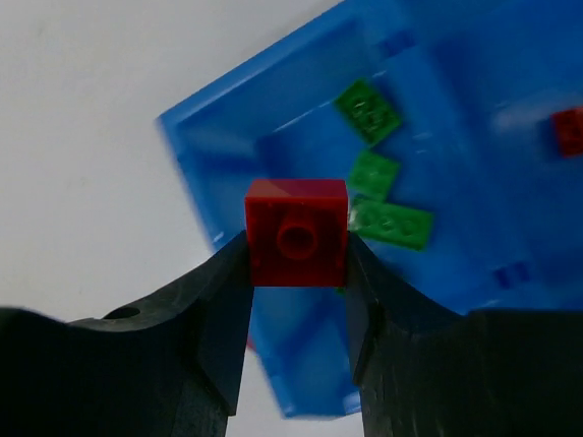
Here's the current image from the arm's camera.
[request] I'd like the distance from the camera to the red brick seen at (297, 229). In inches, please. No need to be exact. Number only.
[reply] 5
